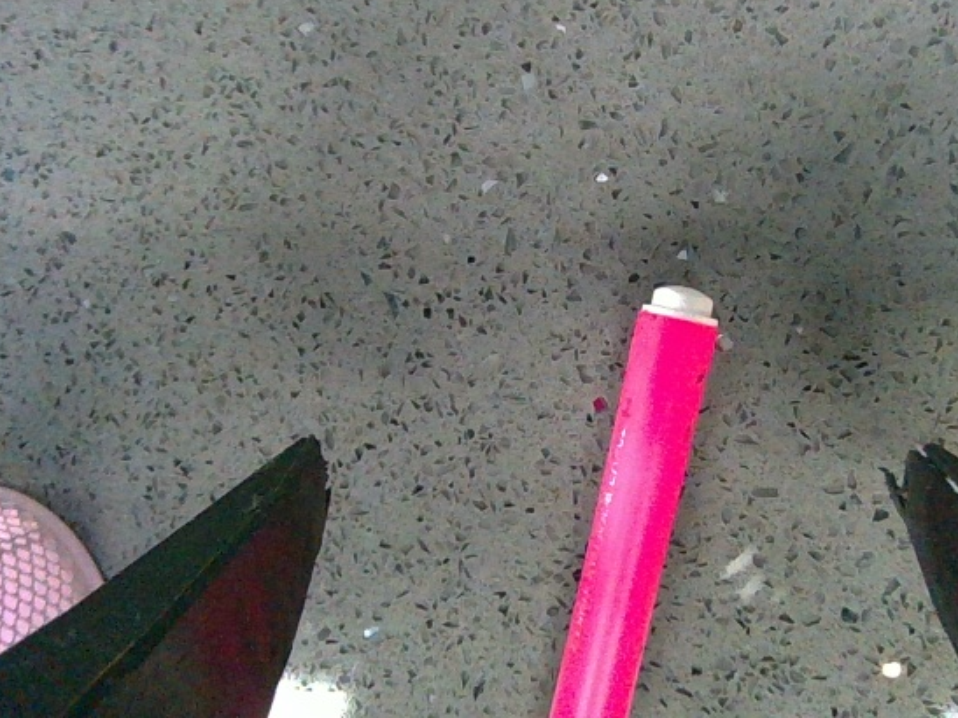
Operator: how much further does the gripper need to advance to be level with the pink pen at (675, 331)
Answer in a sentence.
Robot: Along the gripper's pointing direction, the pink pen at (675, 331) lies ahead of the fingertips by 0.035 meters.
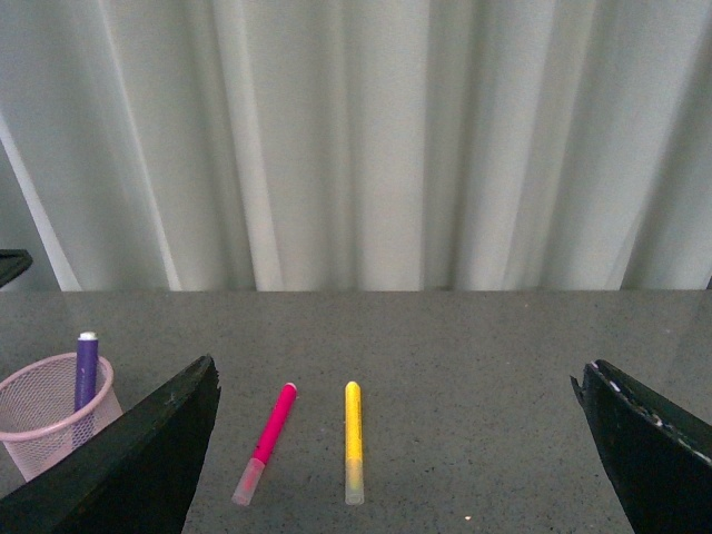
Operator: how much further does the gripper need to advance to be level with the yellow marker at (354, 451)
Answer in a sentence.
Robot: Along the gripper's pointing direction, the yellow marker at (354, 451) lies ahead of the fingertips by 0.183 meters.
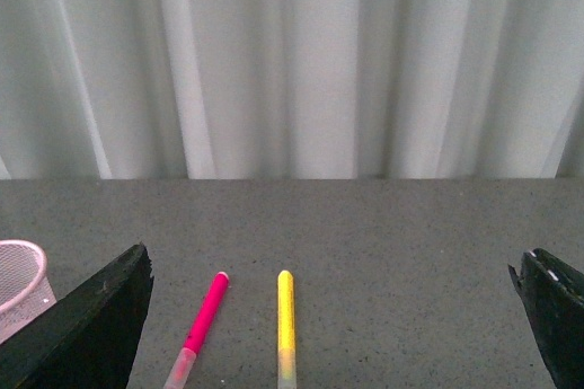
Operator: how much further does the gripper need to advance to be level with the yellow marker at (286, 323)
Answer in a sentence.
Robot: Along the gripper's pointing direction, the yellow marker at (286, 323) lies ahead of the fingertips by 0.204 meters.
